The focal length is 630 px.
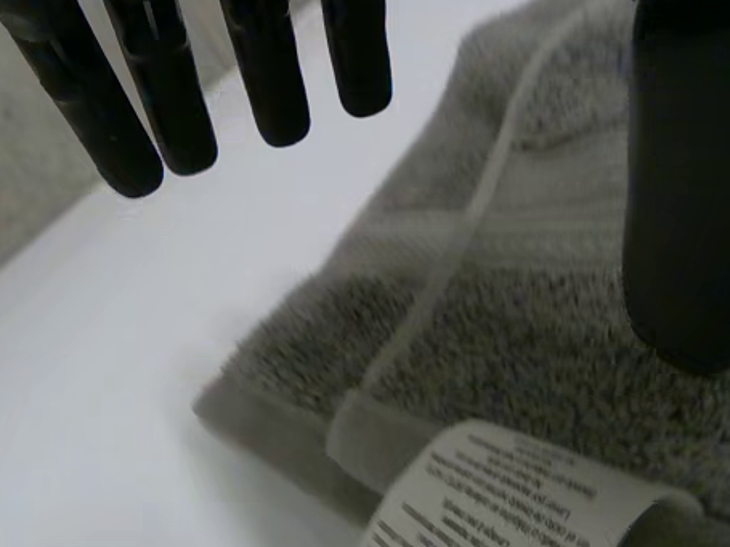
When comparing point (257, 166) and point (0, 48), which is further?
point (0, 48)

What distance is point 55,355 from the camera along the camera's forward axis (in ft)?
1.183

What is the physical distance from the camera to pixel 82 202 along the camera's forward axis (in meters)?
0.585

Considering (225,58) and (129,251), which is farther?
(225,58)

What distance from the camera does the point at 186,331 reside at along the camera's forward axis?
0.995 feet

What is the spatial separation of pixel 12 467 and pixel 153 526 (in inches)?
4.56

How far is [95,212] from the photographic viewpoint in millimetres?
537

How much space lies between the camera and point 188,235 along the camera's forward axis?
39.1 centimetres

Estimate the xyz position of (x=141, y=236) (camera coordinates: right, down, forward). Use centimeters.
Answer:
(-15.5, -2.6, 43.2)

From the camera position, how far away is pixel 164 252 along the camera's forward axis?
1.273 ft

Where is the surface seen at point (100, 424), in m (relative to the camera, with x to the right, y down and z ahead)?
(-0.120, 0.068, 0.281)

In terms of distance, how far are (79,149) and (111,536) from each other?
468 millimetres

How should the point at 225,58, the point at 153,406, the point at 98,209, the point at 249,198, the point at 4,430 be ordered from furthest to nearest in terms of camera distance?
the point at 225,58 → the point at 98,209 → the point at 249,198 → the point at 4,430 → the point at 153,406

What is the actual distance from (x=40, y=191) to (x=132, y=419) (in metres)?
0.403

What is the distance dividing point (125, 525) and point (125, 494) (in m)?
0.014

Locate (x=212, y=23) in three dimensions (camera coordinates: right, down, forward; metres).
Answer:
(-0.158, -0.259, 0.645)

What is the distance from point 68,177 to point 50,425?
0.365m

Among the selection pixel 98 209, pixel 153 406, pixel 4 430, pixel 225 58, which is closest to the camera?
pixel 153 406

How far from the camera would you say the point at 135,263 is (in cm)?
39.9

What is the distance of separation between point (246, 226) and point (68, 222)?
0.953 feet

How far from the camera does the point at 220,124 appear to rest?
53.3 centimetres

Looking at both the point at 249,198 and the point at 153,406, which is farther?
the point at 249,198

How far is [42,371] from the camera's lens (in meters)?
0.353
